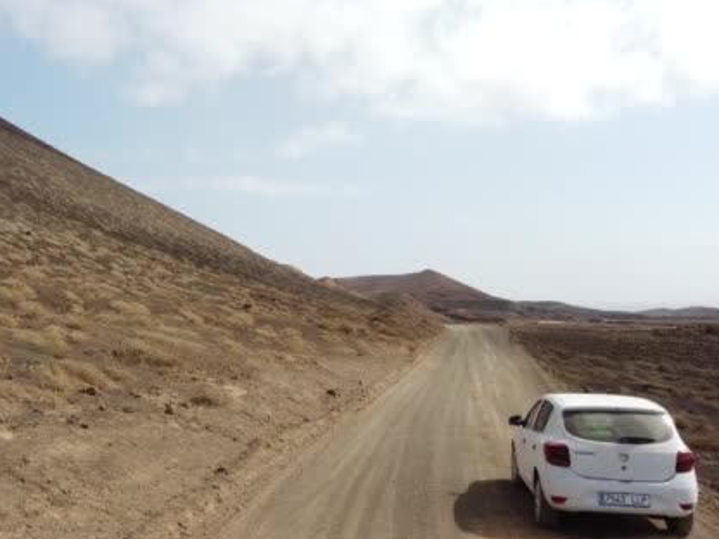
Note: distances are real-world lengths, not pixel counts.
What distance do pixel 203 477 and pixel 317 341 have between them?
30.6m

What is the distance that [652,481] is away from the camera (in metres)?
11.6

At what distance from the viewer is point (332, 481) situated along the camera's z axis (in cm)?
1514

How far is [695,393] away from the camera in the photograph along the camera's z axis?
4039 cm

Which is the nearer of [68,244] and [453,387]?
[453,387]

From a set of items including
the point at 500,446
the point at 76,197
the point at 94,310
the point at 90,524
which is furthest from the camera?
the point at 76,197

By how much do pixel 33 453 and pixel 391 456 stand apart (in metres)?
7.56

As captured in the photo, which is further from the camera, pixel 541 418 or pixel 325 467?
pixel 325 467

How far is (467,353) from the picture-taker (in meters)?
59.0

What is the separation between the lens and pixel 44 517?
436 inches

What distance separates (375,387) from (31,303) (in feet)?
44.1

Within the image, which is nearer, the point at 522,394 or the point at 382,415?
the point at 382,415

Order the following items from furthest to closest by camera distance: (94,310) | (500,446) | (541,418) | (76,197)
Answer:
(76,197)
(94,310)
(500,446)
(541,418)

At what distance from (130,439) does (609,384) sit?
3057cm

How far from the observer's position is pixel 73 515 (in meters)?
11.5

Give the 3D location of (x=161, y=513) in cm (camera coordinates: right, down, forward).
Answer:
(-291, 361, 1234)

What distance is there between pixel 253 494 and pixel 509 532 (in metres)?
4.41

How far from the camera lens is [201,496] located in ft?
44.8

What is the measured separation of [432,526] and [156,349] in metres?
15.5

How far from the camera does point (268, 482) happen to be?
1504cm

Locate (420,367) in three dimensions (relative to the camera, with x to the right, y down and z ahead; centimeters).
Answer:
(328, 526, 4609)

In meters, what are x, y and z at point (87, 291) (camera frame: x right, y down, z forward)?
(-11.43, 0.91, 35.08)

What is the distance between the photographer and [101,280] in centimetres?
4087
